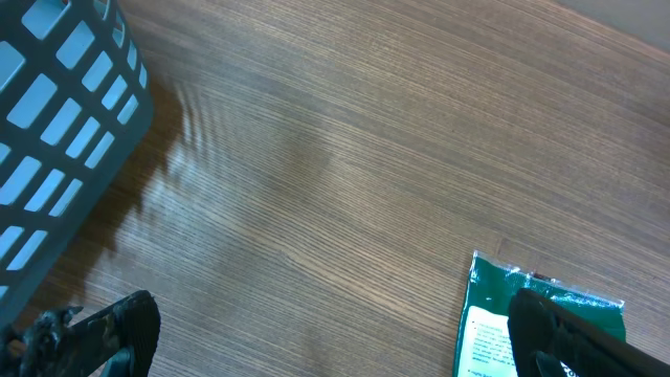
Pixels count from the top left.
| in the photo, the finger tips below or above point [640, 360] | above |
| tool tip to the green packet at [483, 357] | 219 mm |
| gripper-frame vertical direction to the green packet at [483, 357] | down |
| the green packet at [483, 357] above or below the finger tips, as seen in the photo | below |
